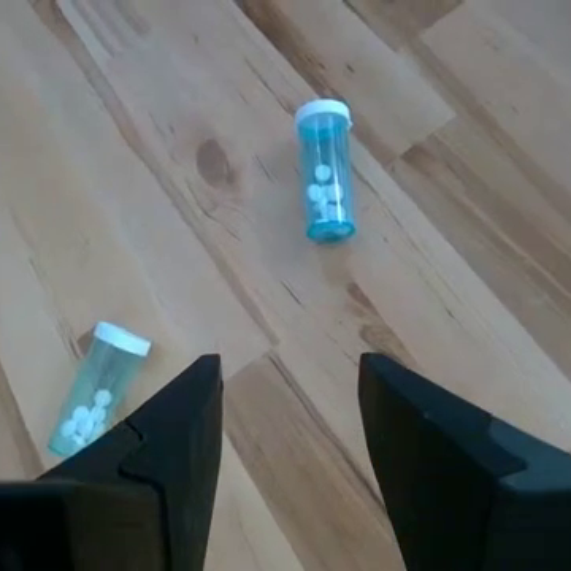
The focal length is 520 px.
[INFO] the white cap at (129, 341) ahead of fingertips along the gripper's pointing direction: 5 in
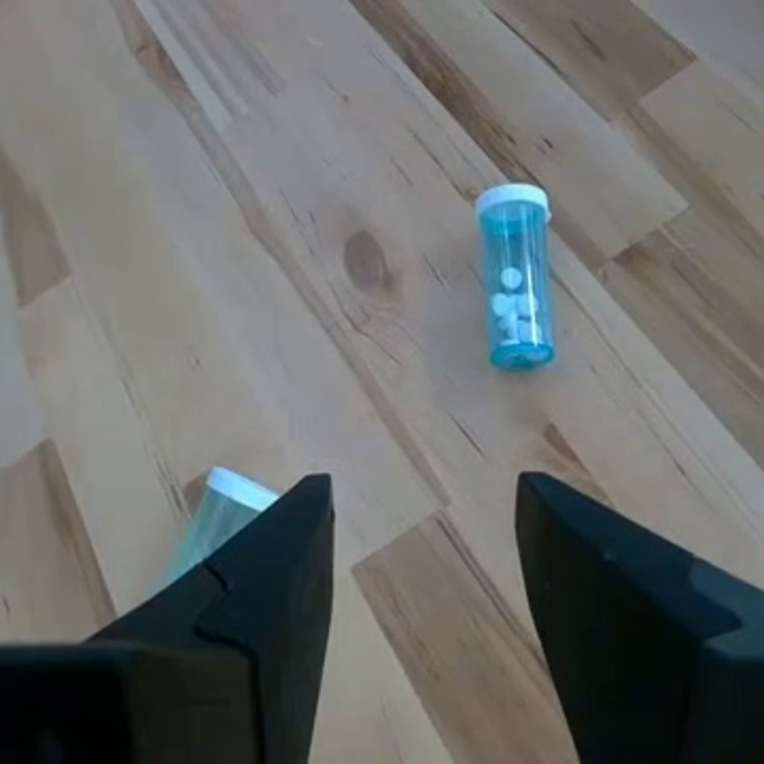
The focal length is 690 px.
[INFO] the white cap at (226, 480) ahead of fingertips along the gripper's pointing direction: 5 in
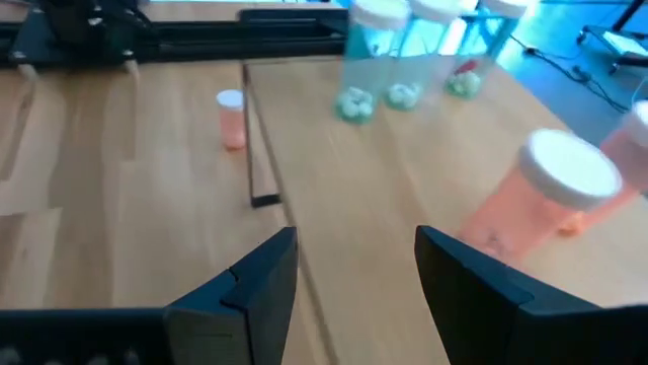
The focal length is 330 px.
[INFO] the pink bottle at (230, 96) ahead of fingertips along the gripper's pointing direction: 9 in
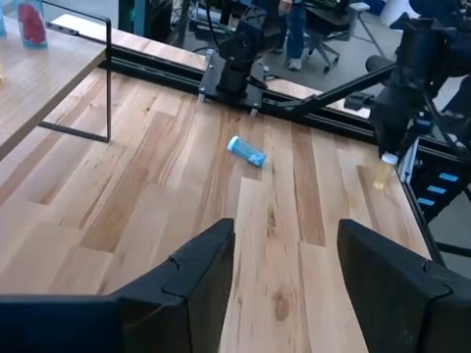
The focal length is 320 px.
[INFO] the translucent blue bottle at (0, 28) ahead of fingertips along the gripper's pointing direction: 10 in
